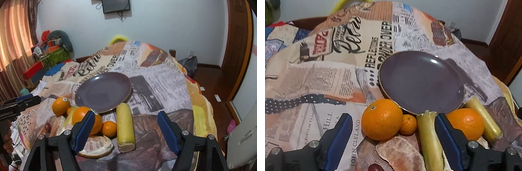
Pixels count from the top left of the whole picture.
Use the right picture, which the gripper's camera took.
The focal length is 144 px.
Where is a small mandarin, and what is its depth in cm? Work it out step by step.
Location: (408, 125)
Opposite edges: (406, 136), (411, 115)
Span in pixels = √((411 - 406)² + (136 - 115)²) = 22 px
Real span ≈ 3.4 cm
Distance from the camera = focal length × real span / span in pixels = 144 × 3.4 / 22 = 22.3 cm
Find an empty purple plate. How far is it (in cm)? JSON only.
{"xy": [421, 82], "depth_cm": 31.6}
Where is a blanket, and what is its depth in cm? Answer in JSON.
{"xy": [319, 77], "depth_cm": 26.5}
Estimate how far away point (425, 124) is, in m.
0.198
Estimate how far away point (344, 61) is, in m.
0.315
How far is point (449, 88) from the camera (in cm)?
31.0
